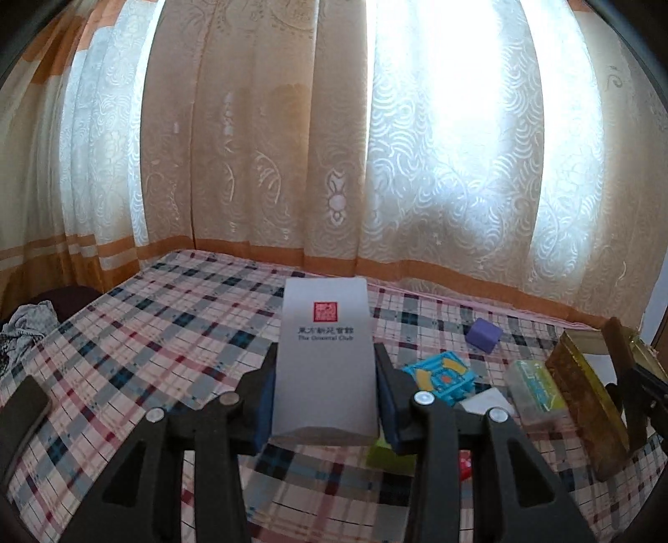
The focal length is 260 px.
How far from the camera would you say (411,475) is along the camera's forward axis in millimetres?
131

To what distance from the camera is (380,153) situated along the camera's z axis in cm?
28.7

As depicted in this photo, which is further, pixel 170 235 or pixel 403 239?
pixel 170 235

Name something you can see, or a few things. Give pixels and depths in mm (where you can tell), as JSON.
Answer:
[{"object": "clear case", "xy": [535, 389]}, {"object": "brown box", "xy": [585, 401]}, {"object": "tall white box", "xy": [325, 359], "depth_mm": 99}]

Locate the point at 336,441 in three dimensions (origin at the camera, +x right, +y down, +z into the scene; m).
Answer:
(0.004, 0.063, 0.090)

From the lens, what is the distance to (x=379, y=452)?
129 mm

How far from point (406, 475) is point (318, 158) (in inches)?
13.97

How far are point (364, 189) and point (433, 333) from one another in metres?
0.20

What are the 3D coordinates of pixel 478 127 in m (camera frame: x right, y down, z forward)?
(0.210, -0.220, 0.257)

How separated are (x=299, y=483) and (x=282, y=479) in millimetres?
11

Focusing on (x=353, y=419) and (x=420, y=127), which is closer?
(x=353, y=419)

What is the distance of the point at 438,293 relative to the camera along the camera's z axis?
14.86 inches

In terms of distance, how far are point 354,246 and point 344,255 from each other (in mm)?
21

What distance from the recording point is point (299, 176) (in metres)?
0.34

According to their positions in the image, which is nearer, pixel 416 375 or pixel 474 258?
pixel 416 375

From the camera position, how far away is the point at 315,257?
1.296 feet

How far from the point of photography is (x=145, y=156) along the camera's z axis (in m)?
0.34

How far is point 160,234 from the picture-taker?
0.43 metres
